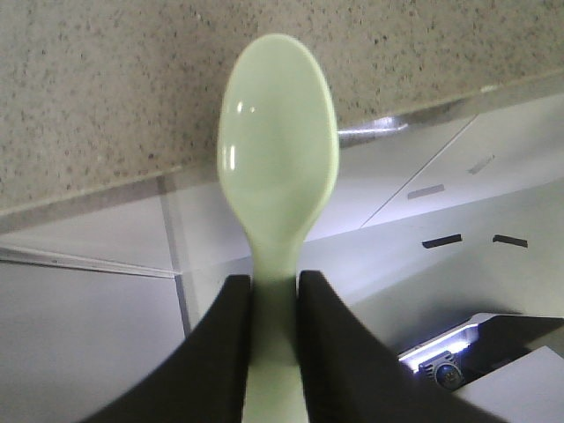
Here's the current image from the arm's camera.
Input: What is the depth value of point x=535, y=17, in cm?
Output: 25.5
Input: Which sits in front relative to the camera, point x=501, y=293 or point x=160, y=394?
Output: point x=160, y=394
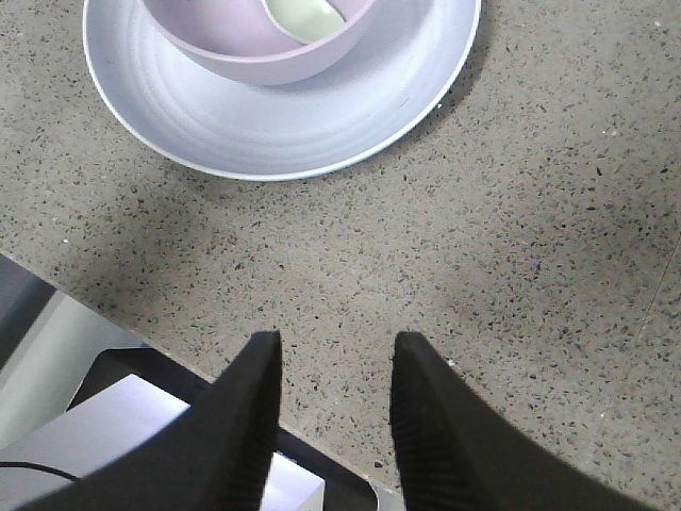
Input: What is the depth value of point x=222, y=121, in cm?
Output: 29.4
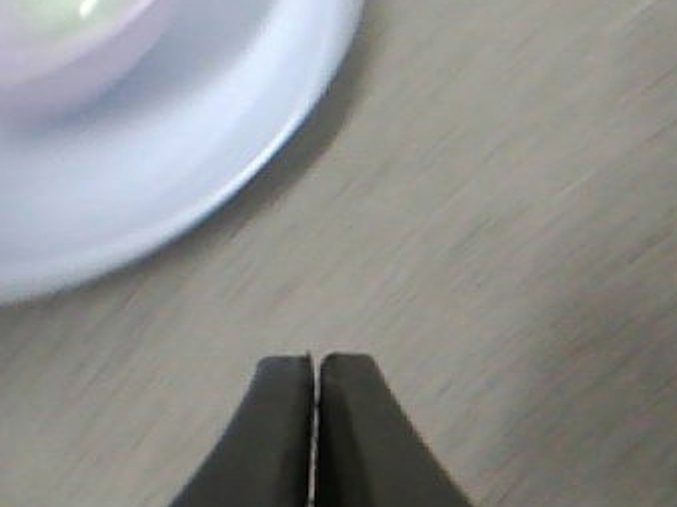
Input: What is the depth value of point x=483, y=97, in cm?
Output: 35.2
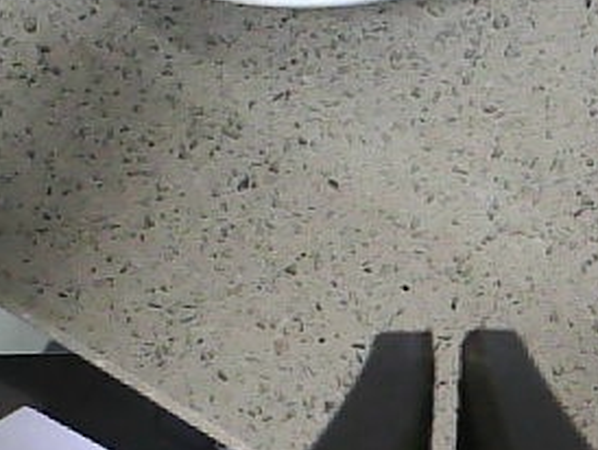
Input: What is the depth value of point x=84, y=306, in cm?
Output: 28.2
